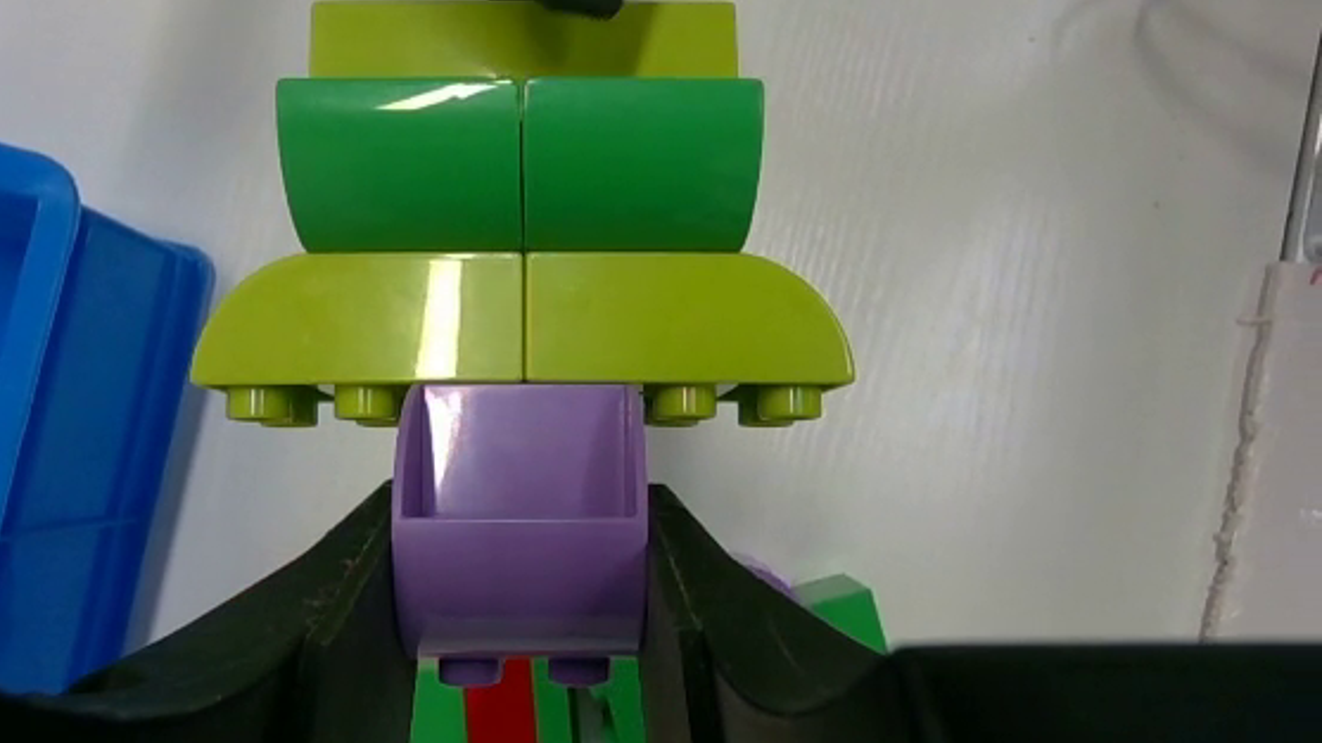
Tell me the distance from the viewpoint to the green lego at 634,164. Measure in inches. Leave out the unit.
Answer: 5
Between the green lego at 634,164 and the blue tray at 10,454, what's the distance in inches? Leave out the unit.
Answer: 7
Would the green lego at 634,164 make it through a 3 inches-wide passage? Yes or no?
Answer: Yes.
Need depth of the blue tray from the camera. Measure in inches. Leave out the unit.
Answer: 8
